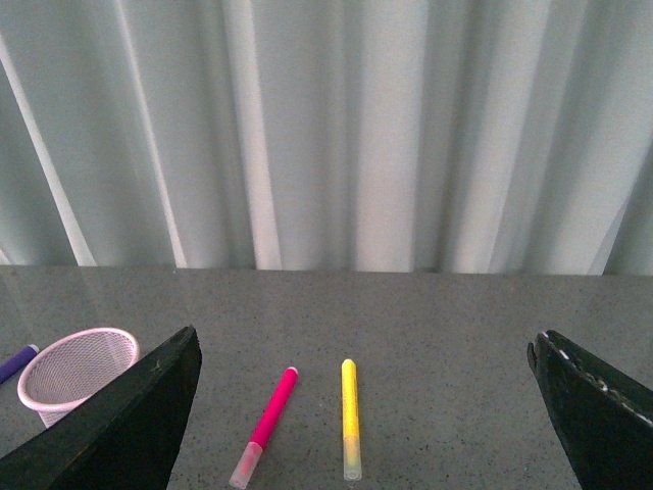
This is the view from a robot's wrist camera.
Q1. To point the jaws dead-on at the pink pen located at (241, 470), how much should they move horizontally and vertically in the end effector's frame? Give it in inches. Round it. Leave out the unit. Count right and down as positive.
A1. -3, 11

Q2. Given the gripper's current pointing direction, how far ahead of the fingertips is the pink pen located at (241, 470)? Give it in inches. Round it. Leave out the unit.
A2. 5

